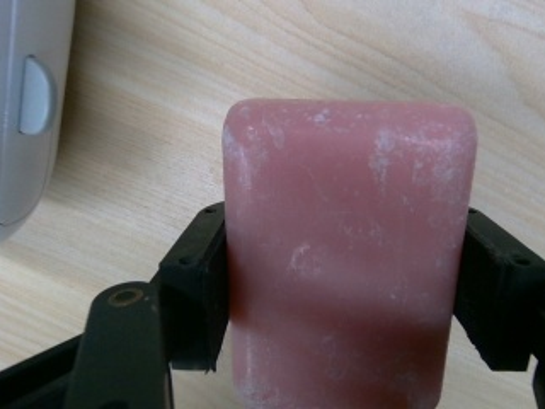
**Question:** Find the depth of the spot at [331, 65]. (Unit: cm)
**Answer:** About 12.9 centimeters.

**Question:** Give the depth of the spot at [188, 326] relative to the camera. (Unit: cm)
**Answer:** Maybe 7.4 centimeters.

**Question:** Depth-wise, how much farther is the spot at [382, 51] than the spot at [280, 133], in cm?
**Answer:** 5.4 centimeters farther.

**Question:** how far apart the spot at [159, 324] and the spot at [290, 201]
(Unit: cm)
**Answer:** Approximately 3.2 centimeters.

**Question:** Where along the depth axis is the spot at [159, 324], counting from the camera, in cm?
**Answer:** 6.3 centimeters, roughly.

